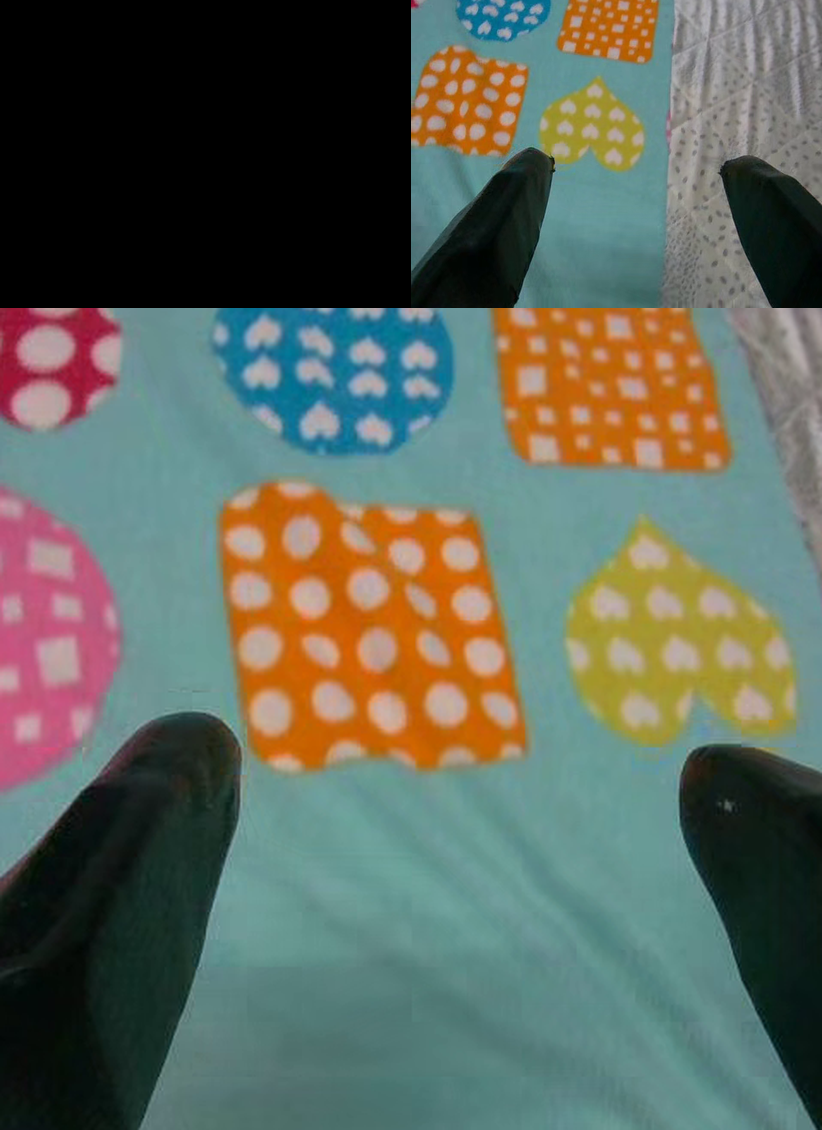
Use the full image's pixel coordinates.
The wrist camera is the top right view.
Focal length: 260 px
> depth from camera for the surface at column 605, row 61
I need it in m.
I'd say 0.360 metres.
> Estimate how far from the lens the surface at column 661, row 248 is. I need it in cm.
I'd say 28.4 centimetres.
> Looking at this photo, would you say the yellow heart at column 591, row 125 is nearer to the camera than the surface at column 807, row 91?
yes
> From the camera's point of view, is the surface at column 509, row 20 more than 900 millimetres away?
no
